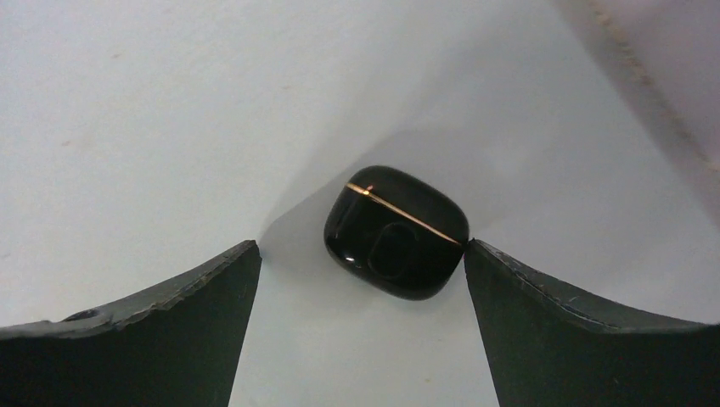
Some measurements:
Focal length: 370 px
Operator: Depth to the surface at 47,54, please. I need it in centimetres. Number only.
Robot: 14.5
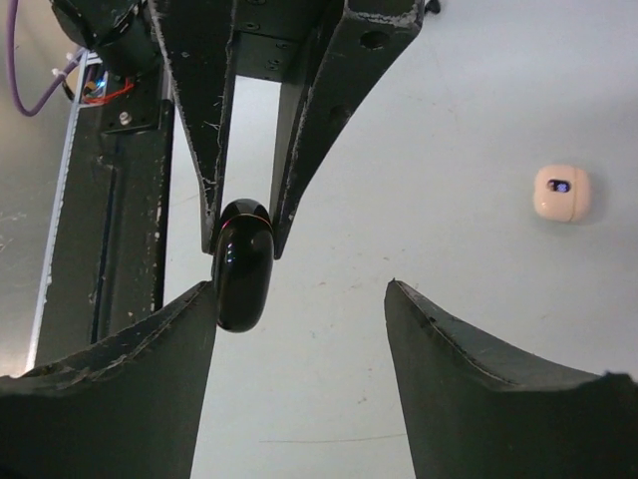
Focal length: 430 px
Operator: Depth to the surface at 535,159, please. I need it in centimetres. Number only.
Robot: 42.2
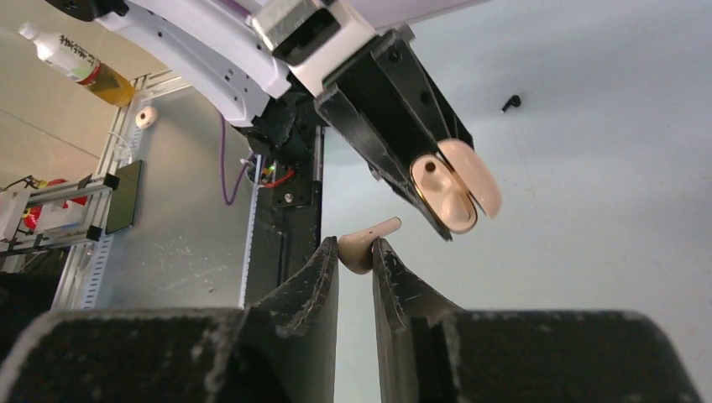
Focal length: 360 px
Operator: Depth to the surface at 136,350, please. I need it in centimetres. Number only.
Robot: 3.2
